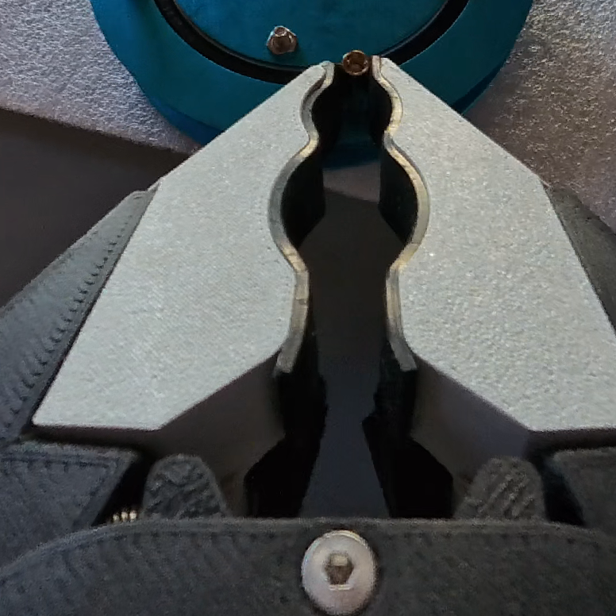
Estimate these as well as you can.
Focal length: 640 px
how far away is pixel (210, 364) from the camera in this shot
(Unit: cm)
roughly 7.6 centimetres
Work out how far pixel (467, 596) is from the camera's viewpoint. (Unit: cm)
roughly 5.6 centimetres
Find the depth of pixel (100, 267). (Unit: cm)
roughly 8.7 centimetres
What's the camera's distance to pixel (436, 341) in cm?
roughly 7.6 centimetres
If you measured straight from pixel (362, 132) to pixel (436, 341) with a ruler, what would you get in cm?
roughly 8.4 centimetres
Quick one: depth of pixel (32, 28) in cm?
roughly 18.7 centimetres
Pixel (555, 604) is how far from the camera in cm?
roughly 5.5 centimetres
